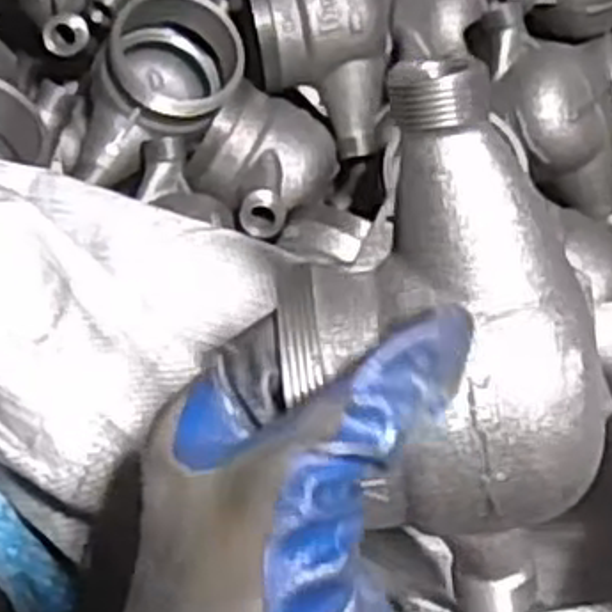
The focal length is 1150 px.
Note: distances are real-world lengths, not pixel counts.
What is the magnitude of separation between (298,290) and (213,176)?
1.242ft

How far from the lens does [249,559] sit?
256mm

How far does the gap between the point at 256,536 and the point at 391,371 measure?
4.8 cm

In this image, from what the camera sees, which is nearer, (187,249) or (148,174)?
(187,249)

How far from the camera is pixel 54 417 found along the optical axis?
1.332 ft

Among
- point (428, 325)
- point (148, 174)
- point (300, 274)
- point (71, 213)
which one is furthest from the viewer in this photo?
point (148, 174)

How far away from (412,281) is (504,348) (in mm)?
30

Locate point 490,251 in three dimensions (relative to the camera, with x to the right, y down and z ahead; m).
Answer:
(0.046, -0.014, 0.286)

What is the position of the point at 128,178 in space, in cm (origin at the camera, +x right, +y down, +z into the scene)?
(-10.2, -7.4, 66.1)

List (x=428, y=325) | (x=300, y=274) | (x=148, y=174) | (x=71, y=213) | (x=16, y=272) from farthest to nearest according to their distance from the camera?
(x=148, y=174) → (x=71, y=213) → (x=16, y=272) → (x=300, y=274) → (x=428, y=325)

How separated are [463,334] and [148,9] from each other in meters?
0.446

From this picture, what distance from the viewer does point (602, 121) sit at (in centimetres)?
66.6

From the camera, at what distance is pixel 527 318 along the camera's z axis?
28.4 cm

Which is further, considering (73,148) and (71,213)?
(73,148)

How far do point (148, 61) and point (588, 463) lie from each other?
491 mm

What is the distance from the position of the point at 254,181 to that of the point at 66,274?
0.800ft

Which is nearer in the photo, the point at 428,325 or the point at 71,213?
the point at 428,325

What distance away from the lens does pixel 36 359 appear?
0.422 metres

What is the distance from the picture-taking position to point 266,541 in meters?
0.255

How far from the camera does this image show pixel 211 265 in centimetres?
45.2

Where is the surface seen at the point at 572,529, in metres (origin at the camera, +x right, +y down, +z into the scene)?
(0.094, 0.079, 0.407)

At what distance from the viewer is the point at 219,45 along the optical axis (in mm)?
674

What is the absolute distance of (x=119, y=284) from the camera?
1.454 ft
